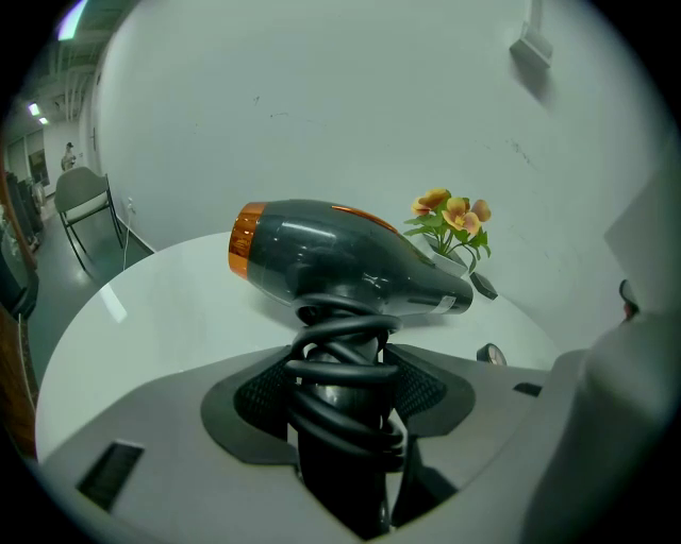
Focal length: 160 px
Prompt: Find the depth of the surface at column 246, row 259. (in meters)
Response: Maybe 0.108 meters.

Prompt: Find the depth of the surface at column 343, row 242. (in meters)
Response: Maybe 0.099 meters.

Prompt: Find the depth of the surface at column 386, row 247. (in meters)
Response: Maybe 0.105 meters.

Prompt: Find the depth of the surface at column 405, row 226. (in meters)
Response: Maybe 0.339 meters.

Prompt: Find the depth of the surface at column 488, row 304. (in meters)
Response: Maybe 0.289 meters.

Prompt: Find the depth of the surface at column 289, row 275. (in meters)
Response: Maybe 0.104 meters.

